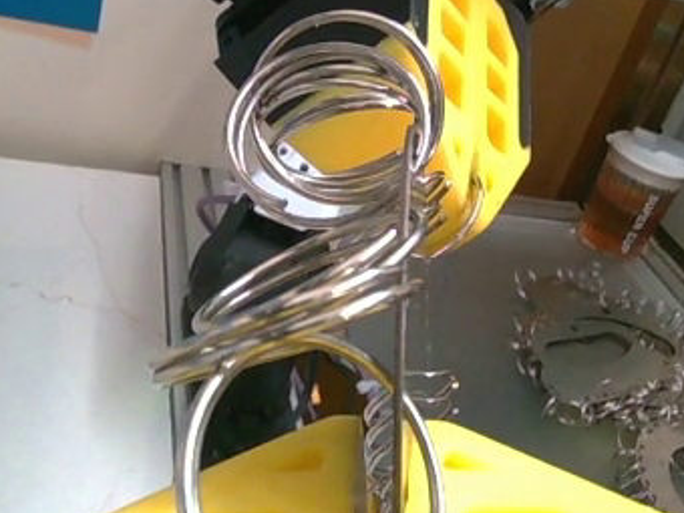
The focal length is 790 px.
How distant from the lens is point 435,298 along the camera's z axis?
0.73 m

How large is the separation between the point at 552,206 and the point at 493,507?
913mm

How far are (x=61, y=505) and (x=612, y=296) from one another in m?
0.56

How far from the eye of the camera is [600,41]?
3.412 ft

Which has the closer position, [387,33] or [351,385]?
[387,33]

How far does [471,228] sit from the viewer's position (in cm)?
15.1

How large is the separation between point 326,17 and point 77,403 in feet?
1.43

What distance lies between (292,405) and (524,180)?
0.70 meters

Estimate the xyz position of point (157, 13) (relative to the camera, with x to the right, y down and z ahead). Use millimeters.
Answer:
(-167, -221, 704)

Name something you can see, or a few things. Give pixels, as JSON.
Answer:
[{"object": "hoop", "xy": [385, 491]}]

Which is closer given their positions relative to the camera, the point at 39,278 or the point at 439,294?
the point at 39,278

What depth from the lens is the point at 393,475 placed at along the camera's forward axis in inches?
3.12

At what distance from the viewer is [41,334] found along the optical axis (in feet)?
1.85

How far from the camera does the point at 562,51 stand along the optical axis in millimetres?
1030

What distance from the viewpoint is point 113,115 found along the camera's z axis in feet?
2.48

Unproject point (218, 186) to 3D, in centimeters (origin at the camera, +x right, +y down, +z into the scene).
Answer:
(-12.2, -7.1, 78.6)

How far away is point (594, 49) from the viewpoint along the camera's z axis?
3.425 ft

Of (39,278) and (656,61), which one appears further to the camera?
(656,61)
